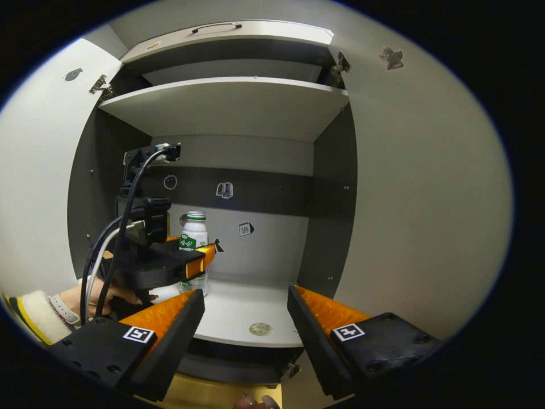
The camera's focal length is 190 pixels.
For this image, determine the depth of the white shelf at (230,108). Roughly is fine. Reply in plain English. The white shelf at (230,108) has a depth from the camera of 30 cm.
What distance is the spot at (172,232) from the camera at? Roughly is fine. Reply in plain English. From the look of it, the spot at (172,232) is 44 cm from the camera.
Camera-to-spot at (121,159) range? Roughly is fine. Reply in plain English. The photo places the spot at (121,159) at a depth of 32 cm.
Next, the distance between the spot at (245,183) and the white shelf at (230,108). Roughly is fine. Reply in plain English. As the crow flies, the spot at (245,183) to the white shelf at (230,108) is 21 cm.
